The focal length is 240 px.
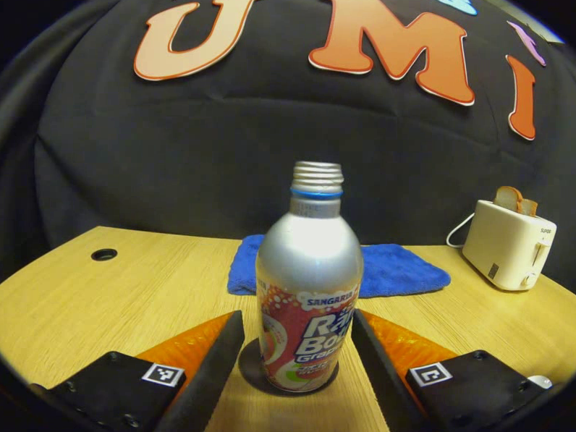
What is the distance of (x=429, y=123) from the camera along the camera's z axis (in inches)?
14.93

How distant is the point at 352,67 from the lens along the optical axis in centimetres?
33.4

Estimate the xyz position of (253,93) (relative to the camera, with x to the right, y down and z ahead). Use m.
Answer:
(-0.062, -0.248, 0.357)

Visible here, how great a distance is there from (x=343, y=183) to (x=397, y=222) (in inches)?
6.51

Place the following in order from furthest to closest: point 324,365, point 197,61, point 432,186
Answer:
point 432,186 > point 197,61 > point 324,365

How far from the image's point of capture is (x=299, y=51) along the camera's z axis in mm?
326

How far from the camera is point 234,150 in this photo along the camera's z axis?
396mm

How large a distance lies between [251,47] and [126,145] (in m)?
0.338

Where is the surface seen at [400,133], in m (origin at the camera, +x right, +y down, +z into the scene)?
(0.222, -0.187, 0.393)

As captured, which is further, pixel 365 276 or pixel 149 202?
pixel 149 202

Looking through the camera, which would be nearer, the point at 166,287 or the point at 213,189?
the point at 166,287

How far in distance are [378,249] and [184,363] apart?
412 mm

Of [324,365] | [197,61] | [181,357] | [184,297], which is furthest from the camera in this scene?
[197,61]

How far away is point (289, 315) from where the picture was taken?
0.103 metres

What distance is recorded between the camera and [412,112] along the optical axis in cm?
37.4

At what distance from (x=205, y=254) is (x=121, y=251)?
6.94 inches

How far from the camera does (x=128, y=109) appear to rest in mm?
355

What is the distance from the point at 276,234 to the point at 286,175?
32.2 centimetres

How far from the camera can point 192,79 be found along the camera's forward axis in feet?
1.125

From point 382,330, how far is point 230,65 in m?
0.483

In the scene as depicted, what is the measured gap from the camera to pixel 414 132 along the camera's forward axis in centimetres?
39.2

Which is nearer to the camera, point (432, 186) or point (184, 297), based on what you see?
point (184, 297)

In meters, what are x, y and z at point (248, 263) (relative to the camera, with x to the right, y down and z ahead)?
(-0.058, 0.078, 0.329)
